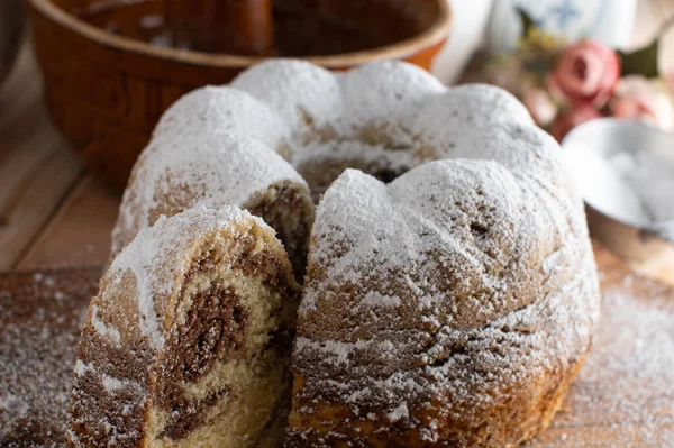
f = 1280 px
the pink rose at (585, 74) real width = 5.0 centimetres
